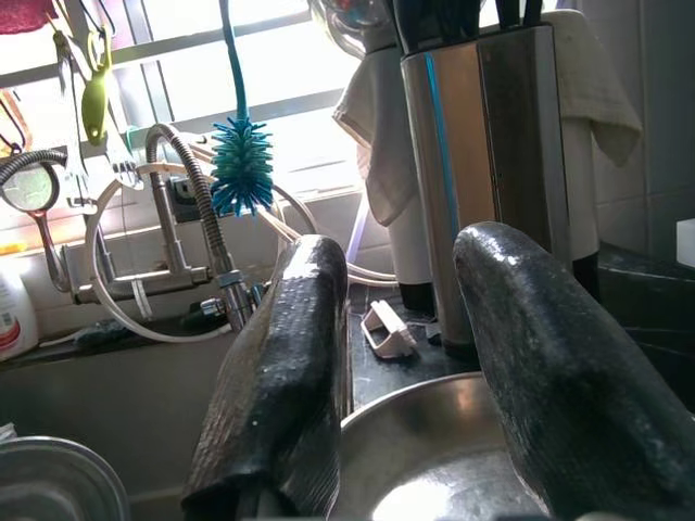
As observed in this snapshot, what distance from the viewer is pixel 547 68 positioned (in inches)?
11.25

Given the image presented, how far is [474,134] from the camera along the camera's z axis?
0.975 feet

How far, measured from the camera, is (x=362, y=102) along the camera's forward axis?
406mm

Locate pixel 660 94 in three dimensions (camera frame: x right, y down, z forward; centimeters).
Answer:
(36.7, -18.9, 49.7)

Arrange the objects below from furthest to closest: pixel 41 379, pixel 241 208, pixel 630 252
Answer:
pixel 41 379
pixel 630 252
pixel 241 208

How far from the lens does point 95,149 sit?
0.525 meters

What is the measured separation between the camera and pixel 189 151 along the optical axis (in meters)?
0.405

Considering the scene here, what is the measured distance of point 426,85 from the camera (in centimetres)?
30.1

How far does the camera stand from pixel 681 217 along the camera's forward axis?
521 millimetres

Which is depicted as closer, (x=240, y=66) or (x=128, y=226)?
(x=240, y=66)

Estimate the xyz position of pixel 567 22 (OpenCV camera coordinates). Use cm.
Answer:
(18.8, -19.8, 36.1)

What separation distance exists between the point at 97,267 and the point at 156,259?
0.073m

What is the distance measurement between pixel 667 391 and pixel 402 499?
0.190 meters

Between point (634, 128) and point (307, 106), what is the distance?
351 millimetres

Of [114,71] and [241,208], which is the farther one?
[114,71]

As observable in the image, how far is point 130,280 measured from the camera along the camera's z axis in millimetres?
533

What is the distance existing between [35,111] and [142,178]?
19.8 centimetres

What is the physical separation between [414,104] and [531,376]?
28.4cm

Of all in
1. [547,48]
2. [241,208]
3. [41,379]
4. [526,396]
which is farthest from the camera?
[41,379]

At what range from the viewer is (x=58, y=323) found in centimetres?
60.0

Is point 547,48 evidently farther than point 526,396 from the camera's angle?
Yes

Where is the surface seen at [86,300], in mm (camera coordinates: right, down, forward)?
(-324, 54, 541)

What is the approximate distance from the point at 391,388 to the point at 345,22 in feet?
1.107
